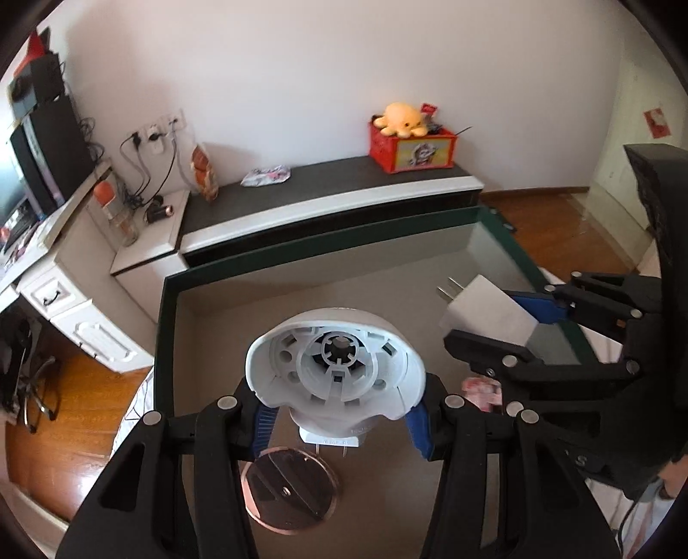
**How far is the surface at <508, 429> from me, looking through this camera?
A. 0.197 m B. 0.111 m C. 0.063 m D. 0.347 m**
C

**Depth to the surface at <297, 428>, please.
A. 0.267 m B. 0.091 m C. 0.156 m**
C

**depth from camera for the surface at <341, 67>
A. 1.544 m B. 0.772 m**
B

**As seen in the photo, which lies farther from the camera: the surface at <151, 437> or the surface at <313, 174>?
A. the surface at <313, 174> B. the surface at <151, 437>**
A

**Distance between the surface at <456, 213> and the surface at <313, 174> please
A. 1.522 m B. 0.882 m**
B

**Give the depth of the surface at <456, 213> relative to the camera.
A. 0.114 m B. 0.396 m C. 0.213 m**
C

